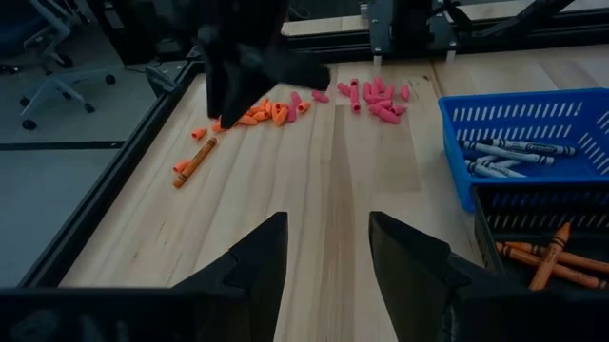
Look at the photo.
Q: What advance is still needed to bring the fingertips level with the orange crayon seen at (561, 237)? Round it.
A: About 0.10 meters, forward only.
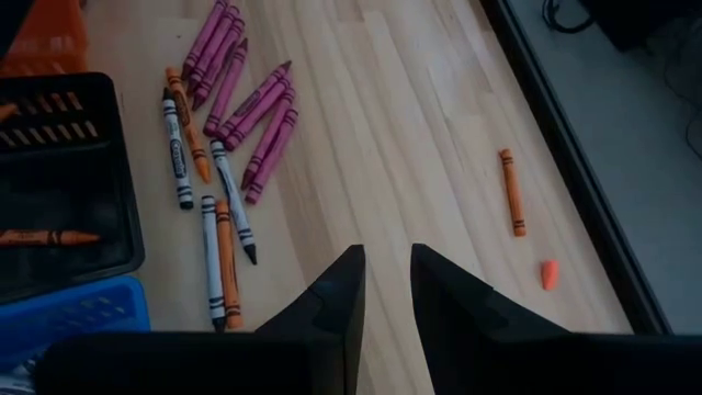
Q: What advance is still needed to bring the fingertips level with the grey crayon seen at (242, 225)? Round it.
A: About 0.12 meters, forward only.
